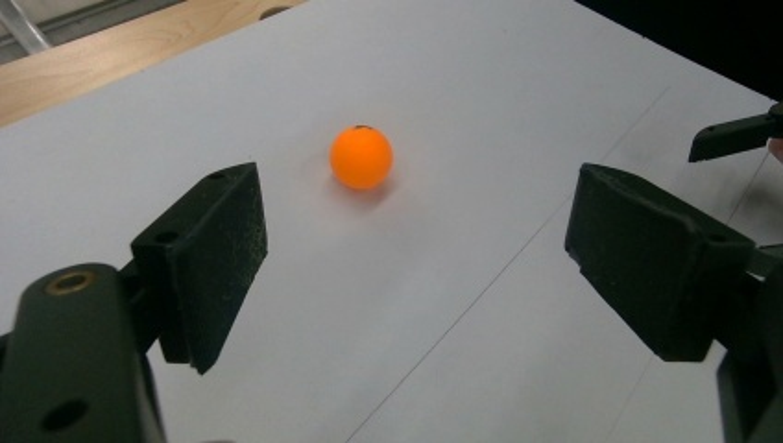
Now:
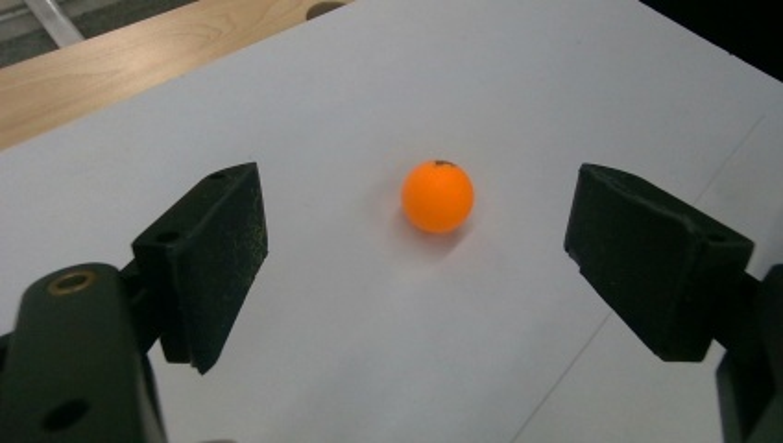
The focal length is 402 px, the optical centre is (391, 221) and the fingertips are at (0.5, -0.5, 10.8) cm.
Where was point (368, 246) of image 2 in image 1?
[304, 204]
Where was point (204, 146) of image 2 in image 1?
[159, 129]
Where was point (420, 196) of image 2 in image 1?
[346, 157]
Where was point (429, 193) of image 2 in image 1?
[354, 154]
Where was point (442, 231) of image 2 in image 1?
[367, 187]
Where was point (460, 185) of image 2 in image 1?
[380, 145]
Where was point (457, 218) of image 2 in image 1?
[379, 175]
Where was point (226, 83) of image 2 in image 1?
[181, 75]
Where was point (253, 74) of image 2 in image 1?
[207, 67]
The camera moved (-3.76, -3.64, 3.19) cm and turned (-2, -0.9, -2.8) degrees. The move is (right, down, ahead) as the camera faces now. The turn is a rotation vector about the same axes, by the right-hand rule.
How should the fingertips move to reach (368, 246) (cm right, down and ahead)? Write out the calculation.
Match in image 1: (304, 204)
Lens distortion: small
With the camera's turn undone = (304, 204) rotated by (2, 0.9, 2.8) degrees = (312, 186)
Disparity in y = 186 − 246 = -60 px
Pixels from centre = 186 − 221 = -35 px
Depth = (focal length × move down − pixels from centre × move ahead) ÷ disparity = (402 × (-3.64) − (-35) × 3.19) ÷ (-60) = (-1463.28 − (-111.65)) ÷ (-60) = -1351.63 ÷ (-60) = 22.5 cm
Right of the camera = (x − centre x) × depth ÷ focal length = (368 − 391) × 22.5 ÷ 402 = -1.3 cm
Down from the camera = (y − centre y) × depth ÷ focal length = (246 − 221) × 22.5 ÷ 402 = 1.4 cm
From the fingertips = (right, down, depth) − fingertips = (-1.3, 1.4, 22.5) − (0.5, -0.5, 10.8) = (-1.8, 1.9, 11.7) cm
Is that point where the fingertips would close? no
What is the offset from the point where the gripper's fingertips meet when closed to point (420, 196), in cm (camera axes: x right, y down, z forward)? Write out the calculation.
Match in image 1: (346, 157)
Lens distortion: small
With the camera's turn undone = (346, 157) rotated by (2, 0.9, 2.8) degrees = (356, 141)
Disparity in x = 356 − 420 = -64 px
Pixels from centre = 356 − 391 = -35 px
Depth = (focal length × move right − pixels from centre × move ahead) ÷ disparity = (402 × (-3.76) − (-35) × 3.19) ÷ (-64) = (-1511.52 − (-111.65)) ÷ (-64) = -1399.87 ÷ (-64) = 21.9 cm
Right of the camera = (x − centre x) × depth ÷ focal length = (420 − 391) × 21.9 ÷ 402 = 1.6 cm
Down from the camera = (y − centre y) × depth ÷ focal length = (196 − 221) × 21.9 ÷ 402 = -1.4 cm
From the fingertips = (right, down, depth) − fingertips = (1.6, -1.4, 21.9) − (0.5, -0.5, 10.8) = (1.1, -0.9, 11.1) cm
Is that point where the fingertips would close? no
